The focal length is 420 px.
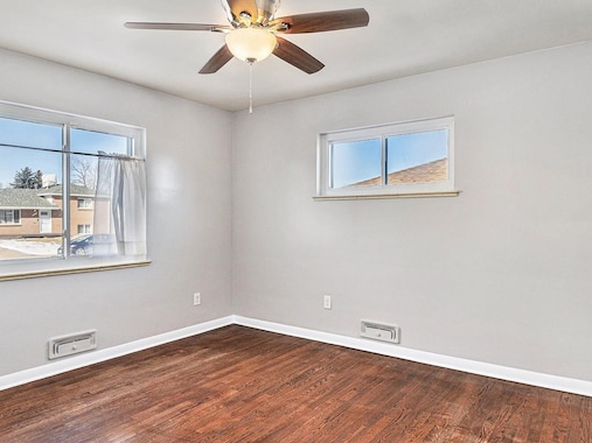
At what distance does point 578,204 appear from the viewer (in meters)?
2.74

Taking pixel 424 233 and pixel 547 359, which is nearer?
pixel 547 359

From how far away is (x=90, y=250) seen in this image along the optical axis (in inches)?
136

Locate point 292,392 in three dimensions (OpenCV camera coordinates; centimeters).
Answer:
(-2, 116, 282)

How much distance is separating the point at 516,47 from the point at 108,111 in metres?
3.13

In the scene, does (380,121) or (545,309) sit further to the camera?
(380,121)

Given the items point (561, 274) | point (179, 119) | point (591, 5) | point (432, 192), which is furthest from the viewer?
point (179, 119)

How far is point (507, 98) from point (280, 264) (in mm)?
2483

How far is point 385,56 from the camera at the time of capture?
3015mm

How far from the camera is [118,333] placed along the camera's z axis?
3.57m

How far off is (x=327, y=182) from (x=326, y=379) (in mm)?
1842

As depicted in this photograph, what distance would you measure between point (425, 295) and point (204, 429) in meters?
1.98

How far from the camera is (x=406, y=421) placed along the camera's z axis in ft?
7.86

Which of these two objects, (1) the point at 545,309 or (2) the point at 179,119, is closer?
(1) the point at 545,309

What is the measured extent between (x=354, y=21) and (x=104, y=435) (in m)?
2.49

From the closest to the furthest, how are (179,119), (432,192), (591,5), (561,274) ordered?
(591,5) < (561,274) < (432,192) < (179,119)

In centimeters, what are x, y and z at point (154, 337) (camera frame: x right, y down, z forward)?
(-131, 108, 385)

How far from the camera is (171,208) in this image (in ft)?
13.2

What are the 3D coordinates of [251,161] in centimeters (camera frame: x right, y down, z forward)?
(-48, -64, 450)

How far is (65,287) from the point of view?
3219mm

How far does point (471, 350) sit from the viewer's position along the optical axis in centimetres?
317

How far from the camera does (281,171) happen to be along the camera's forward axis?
4.27 meters

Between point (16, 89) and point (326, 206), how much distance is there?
258 centimetres
